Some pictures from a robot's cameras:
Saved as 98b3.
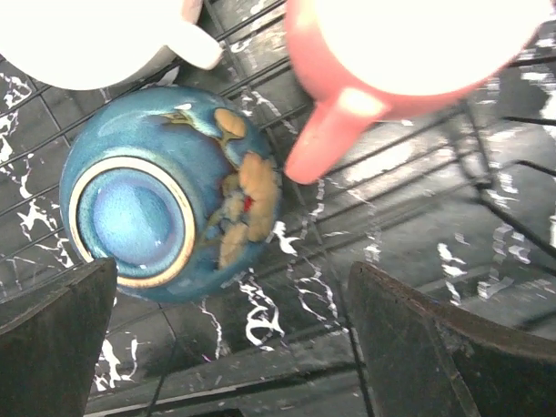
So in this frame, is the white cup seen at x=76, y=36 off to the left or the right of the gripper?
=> Left
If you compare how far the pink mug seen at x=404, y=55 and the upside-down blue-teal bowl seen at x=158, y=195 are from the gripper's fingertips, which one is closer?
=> The upside-down blue-teal bowl
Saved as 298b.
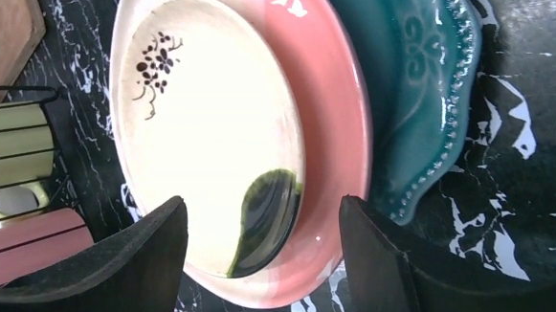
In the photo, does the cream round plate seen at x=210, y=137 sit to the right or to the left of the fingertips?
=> Left
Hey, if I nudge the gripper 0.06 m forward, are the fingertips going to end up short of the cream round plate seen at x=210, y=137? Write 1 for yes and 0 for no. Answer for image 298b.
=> 1
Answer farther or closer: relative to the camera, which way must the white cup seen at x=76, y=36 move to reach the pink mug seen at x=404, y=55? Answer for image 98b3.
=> Closer
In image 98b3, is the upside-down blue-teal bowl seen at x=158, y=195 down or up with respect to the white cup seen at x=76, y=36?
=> Down
